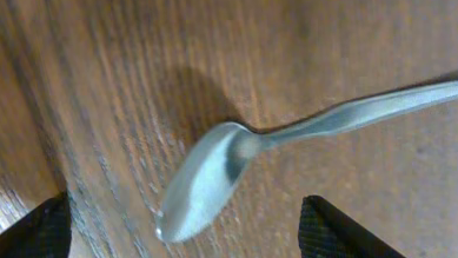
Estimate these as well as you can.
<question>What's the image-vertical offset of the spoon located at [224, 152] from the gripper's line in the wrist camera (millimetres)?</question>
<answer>4 mm up</answer>
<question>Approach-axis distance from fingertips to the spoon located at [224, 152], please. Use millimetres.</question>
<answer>21 mm</answer>
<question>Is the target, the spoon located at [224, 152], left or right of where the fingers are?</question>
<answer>right</answer>
